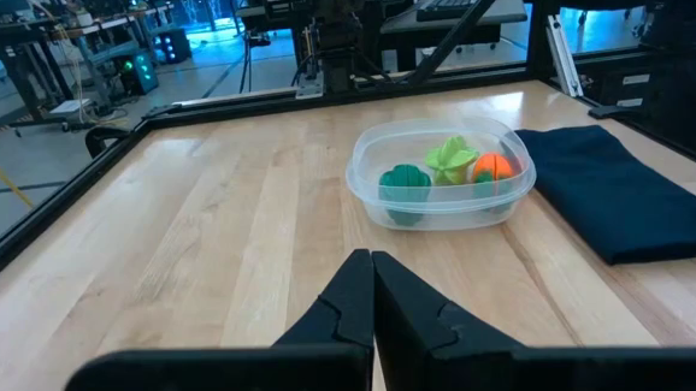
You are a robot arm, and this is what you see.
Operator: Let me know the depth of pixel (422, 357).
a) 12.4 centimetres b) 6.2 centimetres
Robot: b) 6.2 centimetres
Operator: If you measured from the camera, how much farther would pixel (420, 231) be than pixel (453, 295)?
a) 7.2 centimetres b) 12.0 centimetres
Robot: a) 7.2 centimetres
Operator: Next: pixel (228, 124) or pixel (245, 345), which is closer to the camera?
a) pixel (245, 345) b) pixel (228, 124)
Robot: a) pixel (245, 345)
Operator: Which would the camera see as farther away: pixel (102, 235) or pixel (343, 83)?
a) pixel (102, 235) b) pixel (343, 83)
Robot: b) pixel (343, 83)
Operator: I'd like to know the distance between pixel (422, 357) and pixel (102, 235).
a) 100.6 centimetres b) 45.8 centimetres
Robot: b) 45.8 centimetres
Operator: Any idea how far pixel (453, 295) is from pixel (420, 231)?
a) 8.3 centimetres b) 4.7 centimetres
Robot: a) 8.3 centimetres
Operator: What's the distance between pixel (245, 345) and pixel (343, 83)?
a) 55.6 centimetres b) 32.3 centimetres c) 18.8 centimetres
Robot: a) 55.6 centimetres
